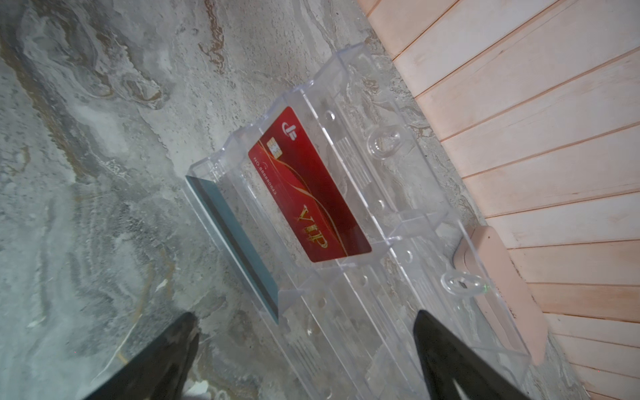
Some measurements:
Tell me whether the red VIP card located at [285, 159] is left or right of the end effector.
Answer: left
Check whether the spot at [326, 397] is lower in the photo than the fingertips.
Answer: yes
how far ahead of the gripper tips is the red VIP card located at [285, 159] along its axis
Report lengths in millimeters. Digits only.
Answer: 64
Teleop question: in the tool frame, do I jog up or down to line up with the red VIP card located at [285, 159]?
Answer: up
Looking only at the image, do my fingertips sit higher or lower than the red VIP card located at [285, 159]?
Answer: lower
